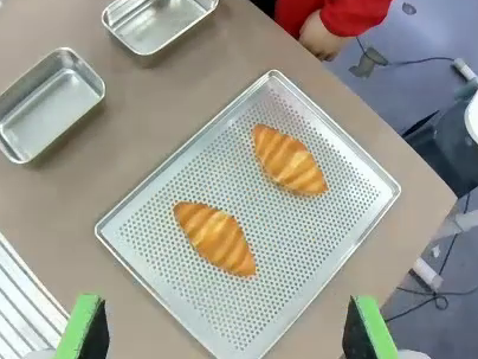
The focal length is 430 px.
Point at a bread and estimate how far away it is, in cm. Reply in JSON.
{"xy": [215, 234], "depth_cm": 59.1}
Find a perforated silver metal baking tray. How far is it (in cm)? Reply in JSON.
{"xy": [302, 237], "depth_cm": 65.5}
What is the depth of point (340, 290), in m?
0.638
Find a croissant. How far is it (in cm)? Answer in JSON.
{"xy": [289, 165], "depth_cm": 63.6}
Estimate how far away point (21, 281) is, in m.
0.707
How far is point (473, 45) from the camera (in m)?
1.972
